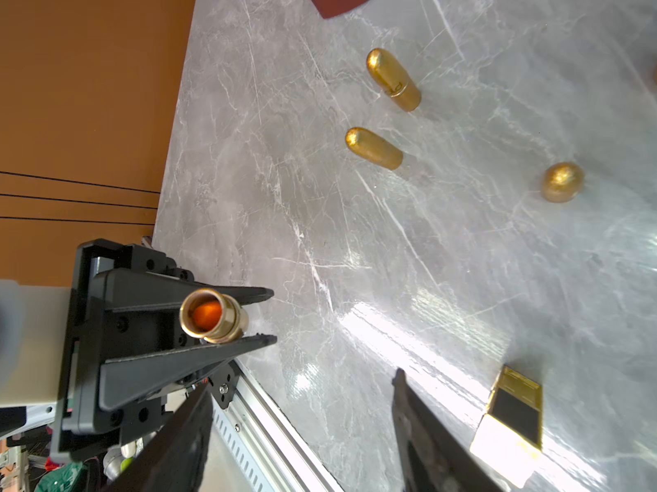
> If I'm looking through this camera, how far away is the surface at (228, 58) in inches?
15.8 inches
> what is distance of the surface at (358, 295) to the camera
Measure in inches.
10.9 inches
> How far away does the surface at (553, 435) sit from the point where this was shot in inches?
7.7 inches
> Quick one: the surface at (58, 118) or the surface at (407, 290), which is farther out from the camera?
the surface at (58, 118)
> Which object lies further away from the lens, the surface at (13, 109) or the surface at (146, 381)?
the surface at (13, 109)
